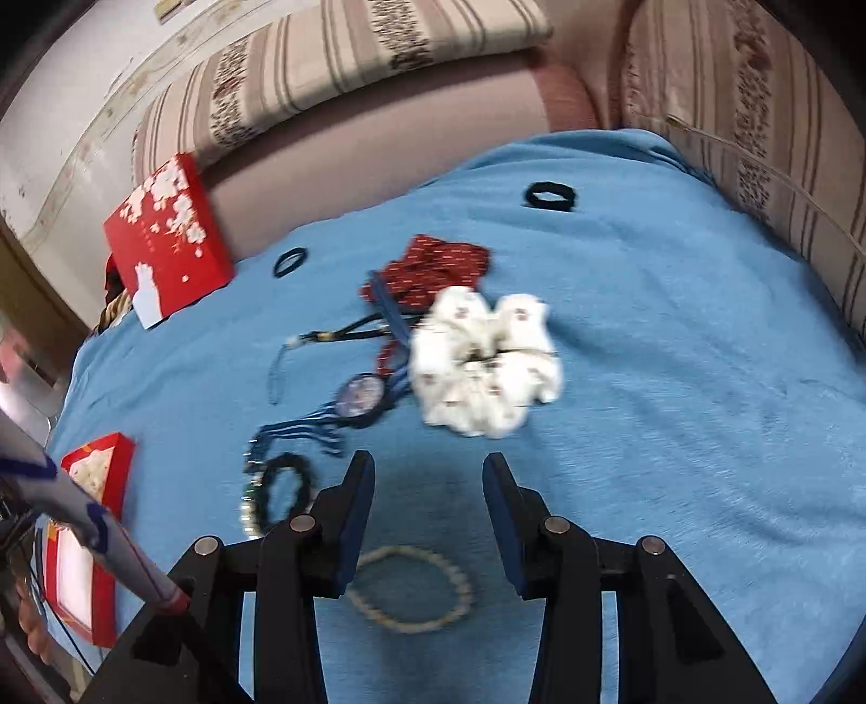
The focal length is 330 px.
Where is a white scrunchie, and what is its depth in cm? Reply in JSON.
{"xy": [479, 367], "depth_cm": 17.7}
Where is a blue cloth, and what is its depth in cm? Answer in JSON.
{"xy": [708, 421], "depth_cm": 13.7}
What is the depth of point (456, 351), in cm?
17.4
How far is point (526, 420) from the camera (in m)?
0.178
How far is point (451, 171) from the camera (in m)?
0.432
